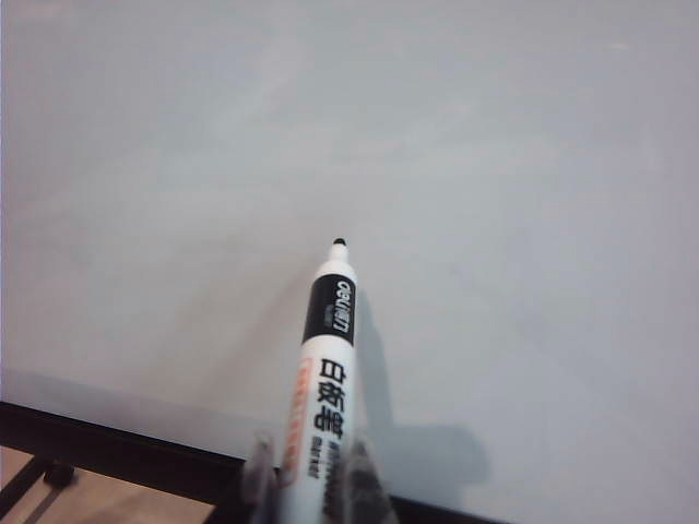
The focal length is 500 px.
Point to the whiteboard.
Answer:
(492,164)

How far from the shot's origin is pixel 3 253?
0.377 metres

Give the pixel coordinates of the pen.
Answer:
[326, 361]

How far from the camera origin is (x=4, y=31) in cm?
40.6
